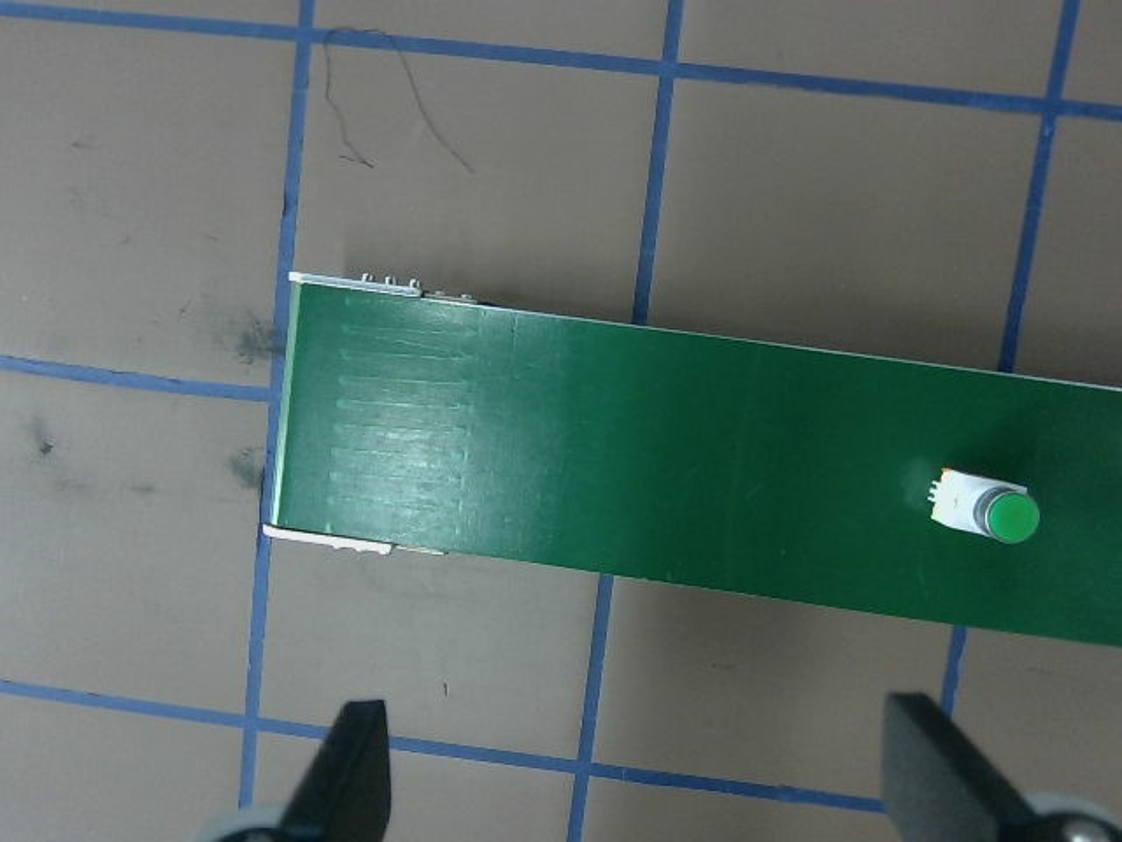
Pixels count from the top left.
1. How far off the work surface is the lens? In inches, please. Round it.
about 21 inches
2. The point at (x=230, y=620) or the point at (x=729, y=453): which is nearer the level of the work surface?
the point at (x=230, y=620)
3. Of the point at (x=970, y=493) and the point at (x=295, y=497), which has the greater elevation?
the point at (x=970, y=493)
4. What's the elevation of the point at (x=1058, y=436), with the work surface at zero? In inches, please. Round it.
about 3 inches
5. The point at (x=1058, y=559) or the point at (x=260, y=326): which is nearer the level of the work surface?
the point at (x=260, y=326)
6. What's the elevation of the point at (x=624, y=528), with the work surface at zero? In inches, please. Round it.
about 3 inches
